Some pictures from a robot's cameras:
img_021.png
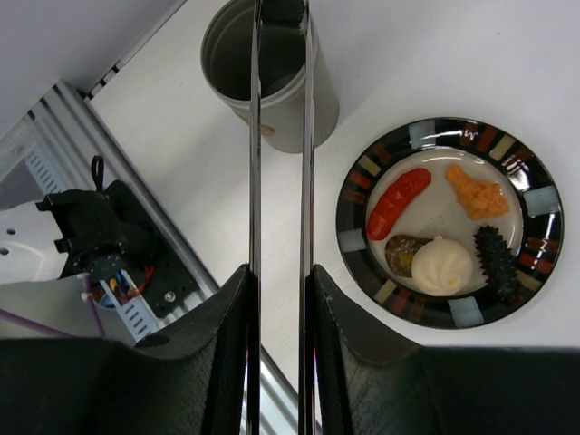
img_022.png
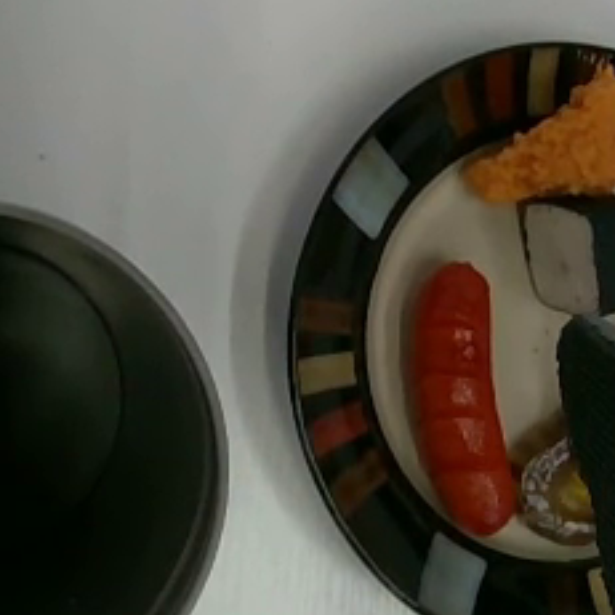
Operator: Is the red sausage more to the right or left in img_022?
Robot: Right
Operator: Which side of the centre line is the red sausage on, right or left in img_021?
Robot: Right
